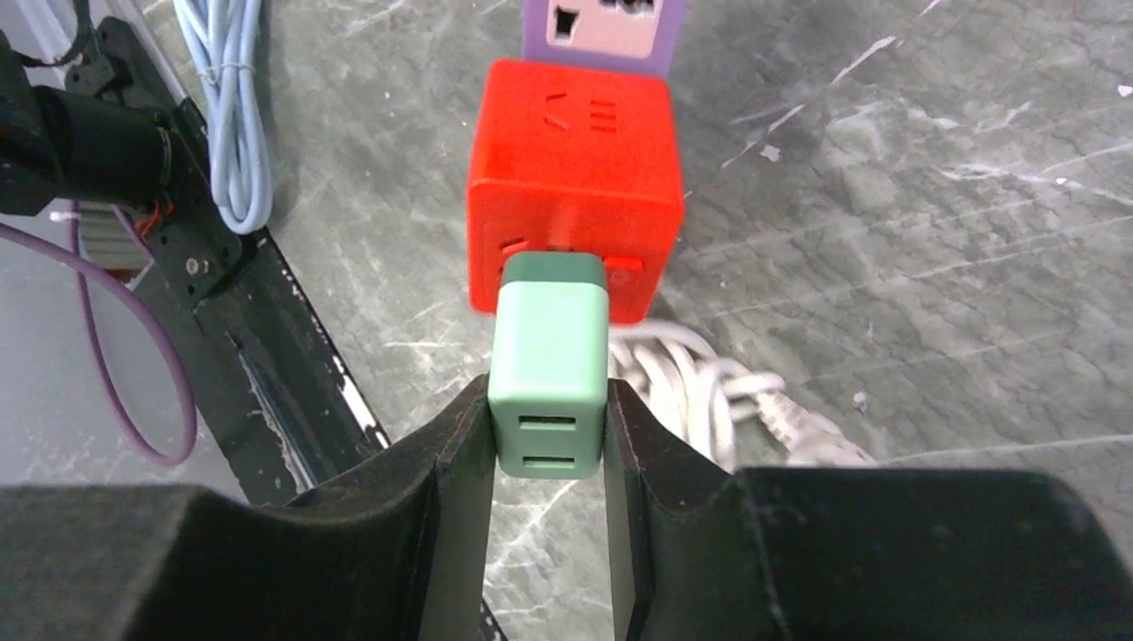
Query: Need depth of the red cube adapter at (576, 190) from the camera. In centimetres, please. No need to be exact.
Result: ~15 cm
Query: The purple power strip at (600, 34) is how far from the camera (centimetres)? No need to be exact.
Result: ~18 cm
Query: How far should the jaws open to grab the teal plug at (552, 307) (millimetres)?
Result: ~25 mm
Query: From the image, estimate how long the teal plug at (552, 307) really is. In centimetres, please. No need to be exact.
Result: ~5 cm
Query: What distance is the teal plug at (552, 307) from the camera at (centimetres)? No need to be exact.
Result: ~13 cm
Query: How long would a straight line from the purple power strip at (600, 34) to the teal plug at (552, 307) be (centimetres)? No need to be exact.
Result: ~10 cm
